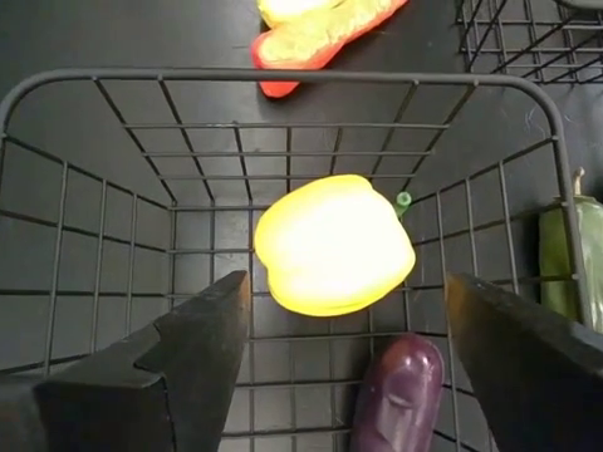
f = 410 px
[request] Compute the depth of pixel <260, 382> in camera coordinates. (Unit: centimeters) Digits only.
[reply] 25.8
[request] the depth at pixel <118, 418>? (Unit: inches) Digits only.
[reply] 1.9
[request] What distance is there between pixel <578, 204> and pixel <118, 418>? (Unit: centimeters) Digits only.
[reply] 28.1
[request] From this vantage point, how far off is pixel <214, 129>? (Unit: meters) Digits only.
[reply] 0.287
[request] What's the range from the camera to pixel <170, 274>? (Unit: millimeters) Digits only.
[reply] 267
